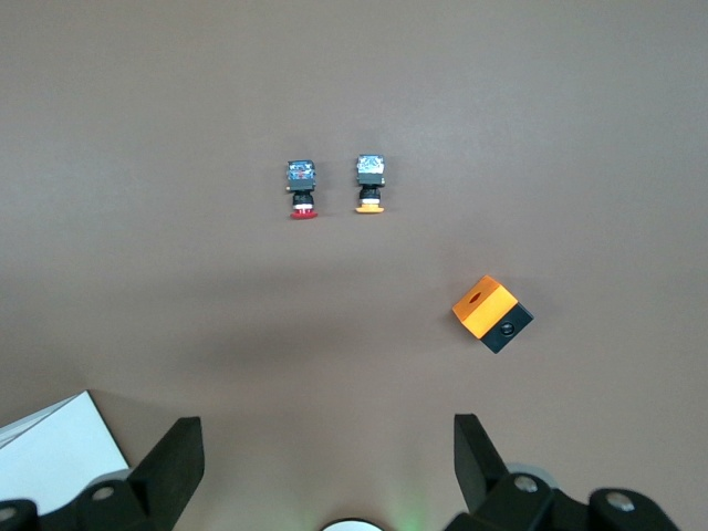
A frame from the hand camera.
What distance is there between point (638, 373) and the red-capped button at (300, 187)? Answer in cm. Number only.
57.6
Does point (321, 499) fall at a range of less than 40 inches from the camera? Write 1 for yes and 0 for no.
1
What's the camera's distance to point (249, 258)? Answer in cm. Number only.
63.3
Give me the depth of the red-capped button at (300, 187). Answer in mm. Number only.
586
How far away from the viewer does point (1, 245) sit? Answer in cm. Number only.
63.9
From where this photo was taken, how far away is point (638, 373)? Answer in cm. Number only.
64.4
